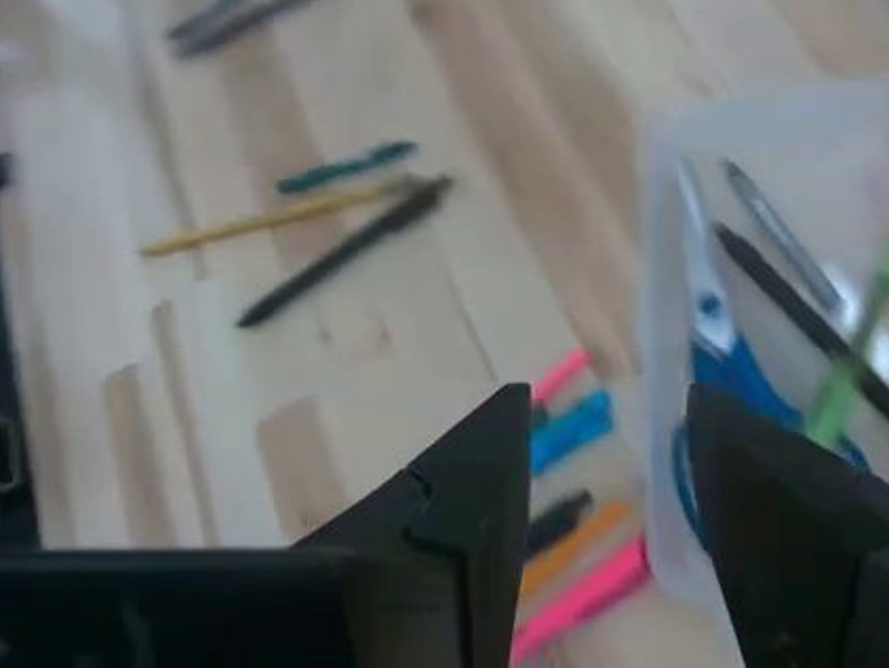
Turn this picture through a half turn: is the scissors then on the left or right of it? Answer: Left.
If the black pen at (420, 203) is towed to the left on screen, is it being pulled toward the scissors? Answer: No.
Ranking the objects by how close they appear to the image's bottom edge, closest first, does the black pen at (420, 203) rank above the scissors? Answer: No.
If you push the black pen at (420, 203) sideways from its left side, as seen from the camera, does it move toward the gripper or away from the gripper? Answer: Toward the gripper.
If detections are sorted by top-left-origin y in descending order, which comes first, the scissors or the black pen at (420, 203)? Answer: The scissors.
